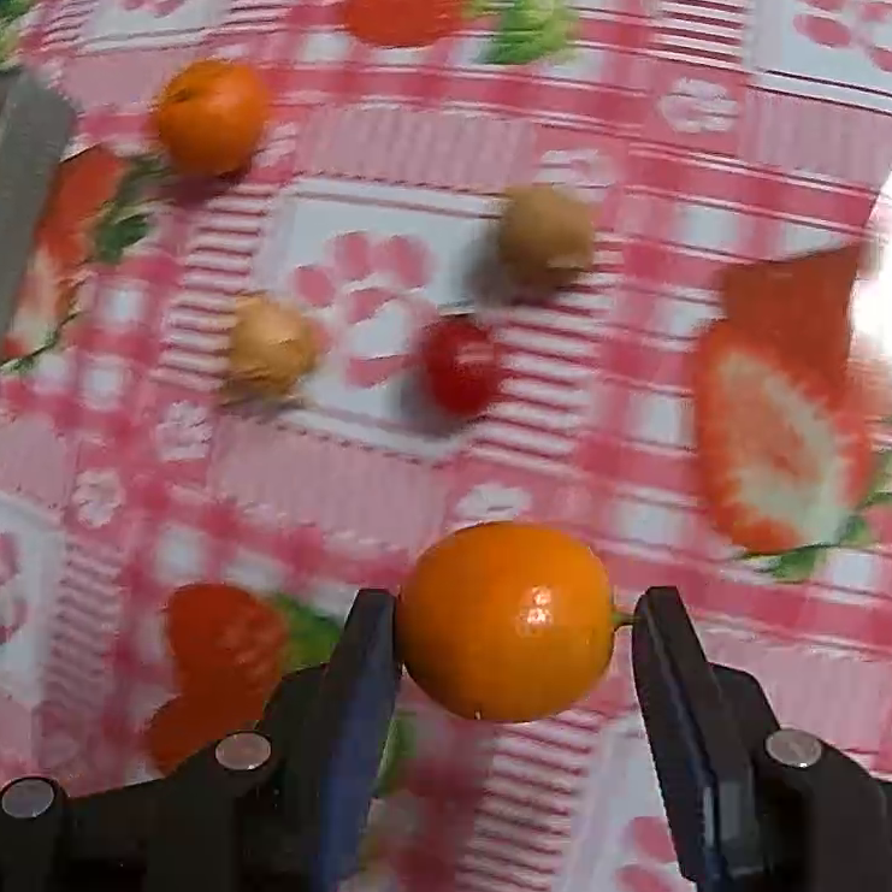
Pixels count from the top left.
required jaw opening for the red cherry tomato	2.0 cm
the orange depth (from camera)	10.6 cm
